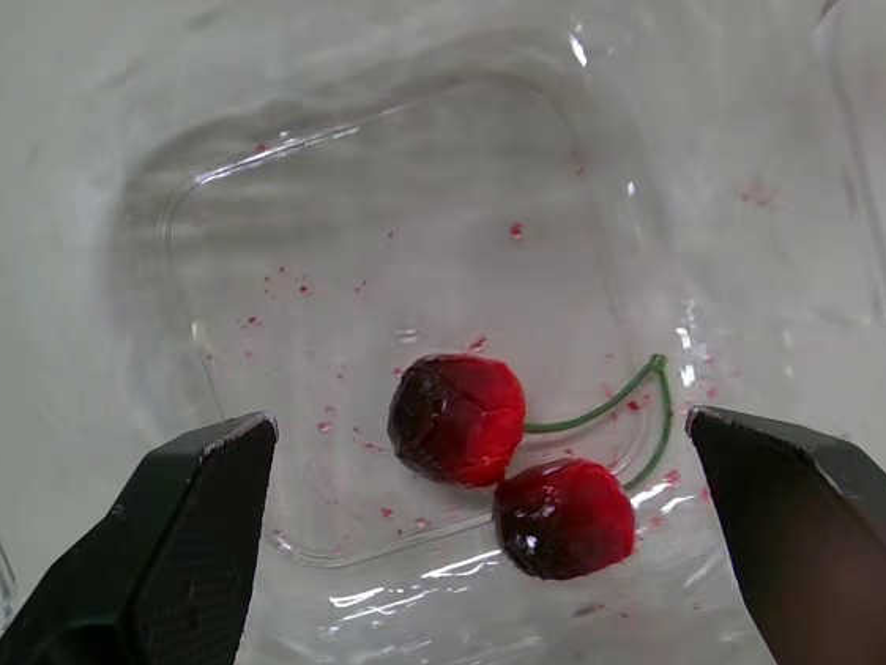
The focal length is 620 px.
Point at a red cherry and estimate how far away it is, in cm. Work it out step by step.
Position in the image: (563, 516)
Opposite edges: (500, 540), (628, 498)
Size in pixels = sqrt((628 - 500)^2 + (540 - 498)^2) = 135 px
Real size: about 2.9 cm
Depth = focal length * real size / size in pixels = 620 * 2.9 / 135 = 13.3 cm
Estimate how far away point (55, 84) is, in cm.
14.7
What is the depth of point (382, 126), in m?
0.145
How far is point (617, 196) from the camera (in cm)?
14.5
